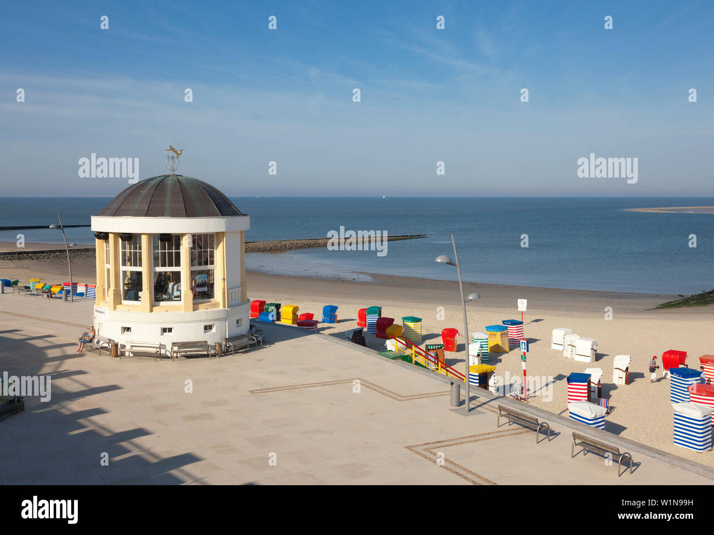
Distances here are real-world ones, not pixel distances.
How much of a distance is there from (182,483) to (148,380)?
7348 millimetres

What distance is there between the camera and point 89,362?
1950cm

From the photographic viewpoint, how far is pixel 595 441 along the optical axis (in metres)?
11.8

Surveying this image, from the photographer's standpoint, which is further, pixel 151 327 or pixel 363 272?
pixel 363 272

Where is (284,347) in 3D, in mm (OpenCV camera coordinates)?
(-2762, 3053, 21939)

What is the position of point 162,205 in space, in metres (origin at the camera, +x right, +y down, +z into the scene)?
(-6.72, -2.16, 19.83)

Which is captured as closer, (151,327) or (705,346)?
(151,327)

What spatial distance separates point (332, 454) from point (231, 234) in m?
11.1

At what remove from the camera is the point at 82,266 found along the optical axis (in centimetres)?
6495

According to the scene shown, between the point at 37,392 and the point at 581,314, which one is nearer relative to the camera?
the point at 37,392

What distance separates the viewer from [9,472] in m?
11.1

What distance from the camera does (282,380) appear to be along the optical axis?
17.6m

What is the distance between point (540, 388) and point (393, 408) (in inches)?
310

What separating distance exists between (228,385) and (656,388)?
49.9ft

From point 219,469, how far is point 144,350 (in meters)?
9.72

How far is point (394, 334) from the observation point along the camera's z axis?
1063 inches

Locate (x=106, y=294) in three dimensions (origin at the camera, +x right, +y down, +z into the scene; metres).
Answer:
(-9.24, 1.00, 21.13)

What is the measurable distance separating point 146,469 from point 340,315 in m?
23.7

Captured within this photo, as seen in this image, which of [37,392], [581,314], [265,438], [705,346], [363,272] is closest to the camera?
[265,438]

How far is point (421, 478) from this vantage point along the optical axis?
435 inches
